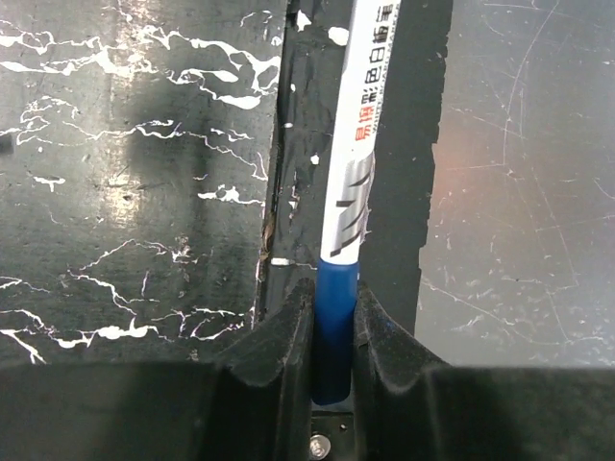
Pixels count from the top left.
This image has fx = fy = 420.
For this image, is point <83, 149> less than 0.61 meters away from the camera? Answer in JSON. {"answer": true}
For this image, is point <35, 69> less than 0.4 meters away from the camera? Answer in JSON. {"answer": true}
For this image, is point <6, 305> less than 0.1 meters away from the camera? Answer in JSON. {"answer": false}
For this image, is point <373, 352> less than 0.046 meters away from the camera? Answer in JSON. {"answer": false}
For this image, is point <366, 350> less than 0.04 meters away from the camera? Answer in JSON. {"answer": false}
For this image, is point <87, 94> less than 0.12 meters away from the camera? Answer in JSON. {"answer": false}
